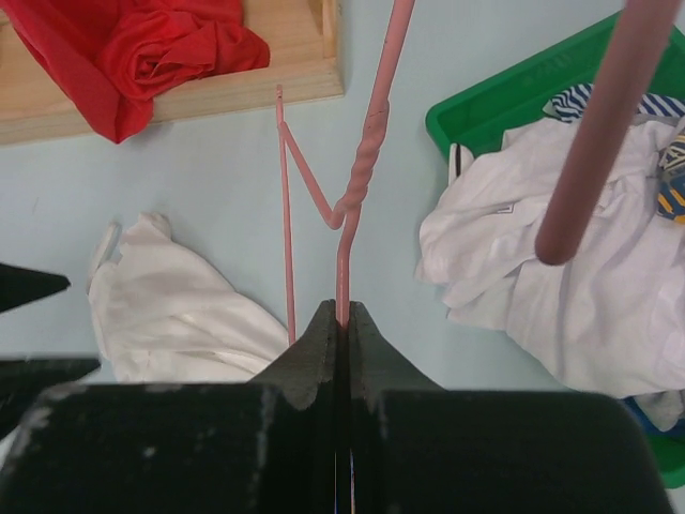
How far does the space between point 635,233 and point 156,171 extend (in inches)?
20.36

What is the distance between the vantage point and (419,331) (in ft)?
1.379

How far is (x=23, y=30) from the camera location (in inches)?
14.19

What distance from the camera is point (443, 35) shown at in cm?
50.6

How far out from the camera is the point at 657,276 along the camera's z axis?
287mm

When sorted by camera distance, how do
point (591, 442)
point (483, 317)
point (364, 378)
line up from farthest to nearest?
point (483, 317), point (364, 378), point (591, 442)

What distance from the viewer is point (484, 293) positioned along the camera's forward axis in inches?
14.50

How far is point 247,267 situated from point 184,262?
7.1 cm

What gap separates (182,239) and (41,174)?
25.5 centimetres

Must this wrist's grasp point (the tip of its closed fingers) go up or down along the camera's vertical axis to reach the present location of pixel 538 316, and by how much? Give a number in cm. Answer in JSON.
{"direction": "down", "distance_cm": 2.8}

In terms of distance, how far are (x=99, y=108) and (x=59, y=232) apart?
0.183m

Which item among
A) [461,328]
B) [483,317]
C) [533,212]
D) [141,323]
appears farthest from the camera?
[141,323]

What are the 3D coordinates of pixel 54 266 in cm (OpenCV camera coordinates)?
(-37.2, 0.8, 52.5)

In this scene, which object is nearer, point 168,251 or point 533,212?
point 533,212

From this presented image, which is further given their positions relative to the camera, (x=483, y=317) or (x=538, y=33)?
(x=538, y=33)

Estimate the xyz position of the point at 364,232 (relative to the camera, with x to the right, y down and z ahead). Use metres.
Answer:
(0.019, -0.029, 0.458)

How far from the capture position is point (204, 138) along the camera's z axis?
53.2 centimetres

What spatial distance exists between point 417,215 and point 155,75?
34.0cm

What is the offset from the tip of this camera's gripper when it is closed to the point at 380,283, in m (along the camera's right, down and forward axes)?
(0.036, 0.008, 0.291)

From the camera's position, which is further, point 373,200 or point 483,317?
point 373,200

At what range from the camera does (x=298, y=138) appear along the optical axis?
506mm

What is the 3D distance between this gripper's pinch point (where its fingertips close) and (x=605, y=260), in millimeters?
242

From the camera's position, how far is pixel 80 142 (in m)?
0.570

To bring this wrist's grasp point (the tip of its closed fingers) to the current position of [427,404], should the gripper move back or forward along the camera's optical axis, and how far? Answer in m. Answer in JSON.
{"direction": "back", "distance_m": 0.116}

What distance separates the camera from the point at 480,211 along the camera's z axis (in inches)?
14.11

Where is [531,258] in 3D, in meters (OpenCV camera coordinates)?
(0.147, -0.001, 0.332)

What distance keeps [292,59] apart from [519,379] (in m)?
0.458
